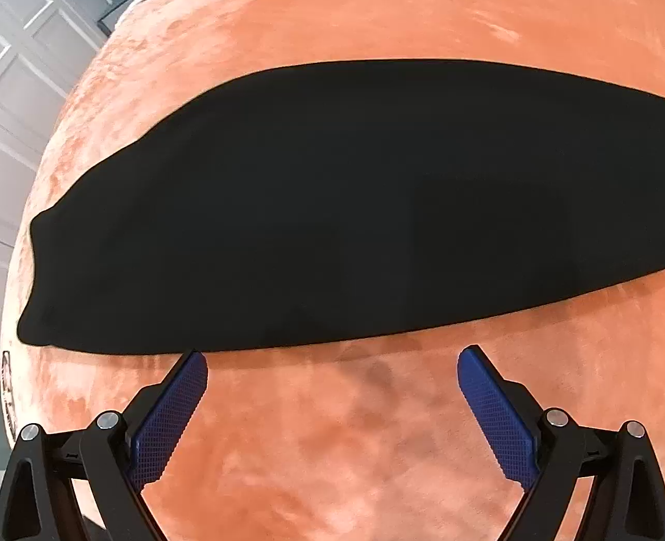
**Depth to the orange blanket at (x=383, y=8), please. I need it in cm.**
That's 27.0 centimeters.

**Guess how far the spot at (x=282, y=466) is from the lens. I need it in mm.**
About 167 millimeters.

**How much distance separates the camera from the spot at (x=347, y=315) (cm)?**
I'd estimate 17.1 centimeters.

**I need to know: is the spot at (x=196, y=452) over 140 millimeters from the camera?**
Yep.

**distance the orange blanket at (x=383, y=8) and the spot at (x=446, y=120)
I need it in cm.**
About 21.7 centimeters, straight-line.

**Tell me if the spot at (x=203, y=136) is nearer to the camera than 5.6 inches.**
Nope.

